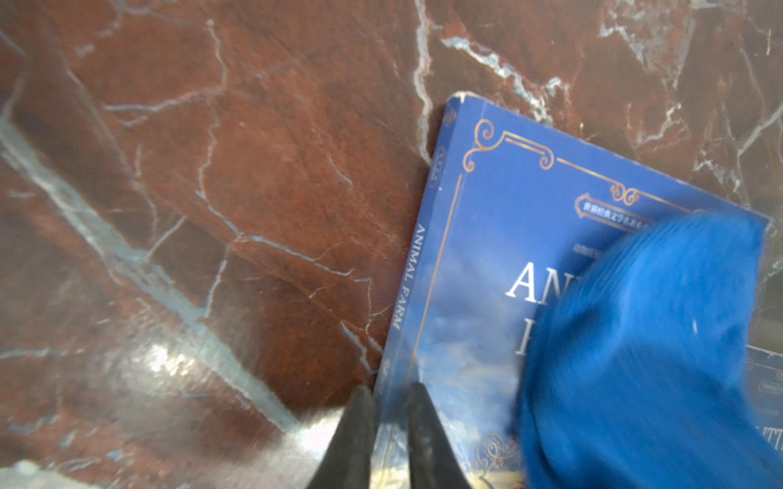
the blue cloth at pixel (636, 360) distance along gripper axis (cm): 1.7
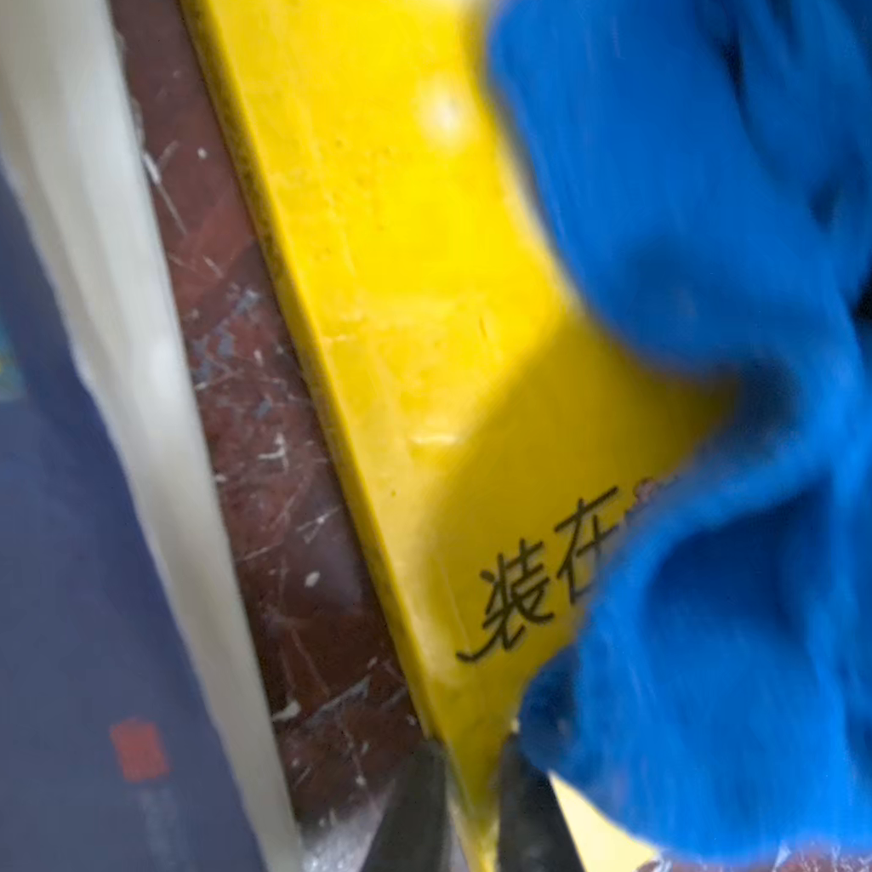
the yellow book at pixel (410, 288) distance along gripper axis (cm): 2.4
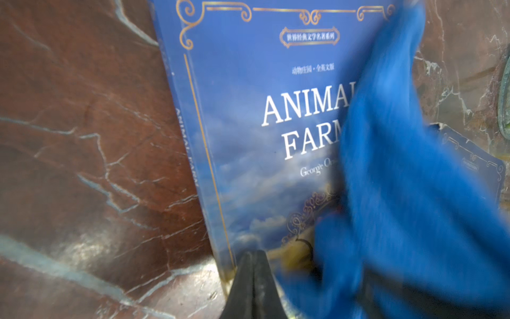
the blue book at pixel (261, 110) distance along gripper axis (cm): 3.4
